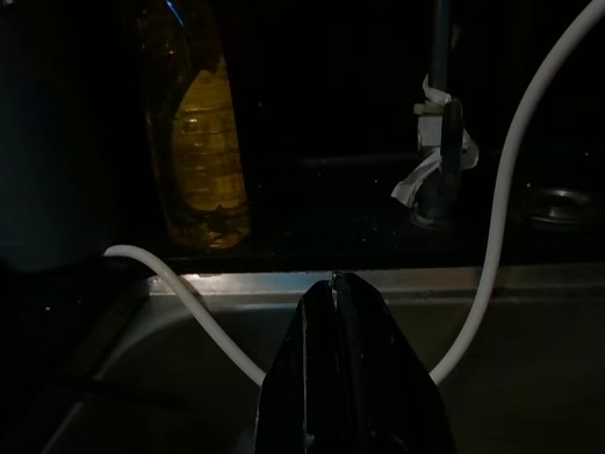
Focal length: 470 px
How far does the camera sit from the spot at pixel 531,206, in cm?
Around 40.7 cm.

What's the extra depth of the spot at pixel 426,308 beyond the spot at pixel 383,432, in cm?
It's 31.7 cm farther away.

I want to know how far the spot at pixel 520,216 is from the camera. In cm, please.
It's about 40.3 cm away.

Camera-to-spot at pixel 24,149 range, in cm?
The depth is 36.0 cm.

how far away is the spot at pixel 590,296 from the camera in this shot
In cm, please.
Looks like 36.3 cm.

how far away is the spot at pixel 576,210 from the camera in this shot
In cm, please.
39.9 cm.

